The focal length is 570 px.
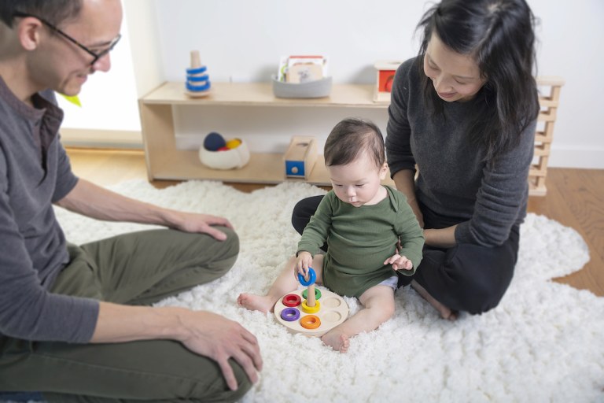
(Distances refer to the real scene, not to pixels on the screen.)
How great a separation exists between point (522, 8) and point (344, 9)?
1298mm

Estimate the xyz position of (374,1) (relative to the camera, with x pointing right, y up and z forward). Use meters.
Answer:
(0.30, 0.84, 2.36)

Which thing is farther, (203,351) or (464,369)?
(464,369)

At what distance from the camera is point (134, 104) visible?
2.74 metres

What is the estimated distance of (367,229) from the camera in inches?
57.6

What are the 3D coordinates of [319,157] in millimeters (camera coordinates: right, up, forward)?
(82, 207, 2633)

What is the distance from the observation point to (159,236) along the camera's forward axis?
1562 mm

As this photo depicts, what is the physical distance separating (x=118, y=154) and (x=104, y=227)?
83 cm

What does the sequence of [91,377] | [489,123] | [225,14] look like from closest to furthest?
[91,377] → [489,123] → [225,14]

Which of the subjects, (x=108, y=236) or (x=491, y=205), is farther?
(x=108, y=236)

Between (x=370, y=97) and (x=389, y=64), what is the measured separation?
0.17 m

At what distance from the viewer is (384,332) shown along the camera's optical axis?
1.48 m

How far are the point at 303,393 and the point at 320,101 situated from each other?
4.28 feet

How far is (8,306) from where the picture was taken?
1019mm

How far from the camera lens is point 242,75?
2.60 m

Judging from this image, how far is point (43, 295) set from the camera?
105 cm

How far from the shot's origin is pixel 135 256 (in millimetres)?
1510

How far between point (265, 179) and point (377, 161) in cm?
113

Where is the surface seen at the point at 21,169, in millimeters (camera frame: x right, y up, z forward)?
(-556, 63, 1122)

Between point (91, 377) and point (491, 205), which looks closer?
point (91, 377)

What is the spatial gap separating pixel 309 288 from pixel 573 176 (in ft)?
5.14

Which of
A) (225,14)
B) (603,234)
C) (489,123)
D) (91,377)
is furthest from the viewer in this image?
(225,14)

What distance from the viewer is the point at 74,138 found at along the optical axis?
2.89m
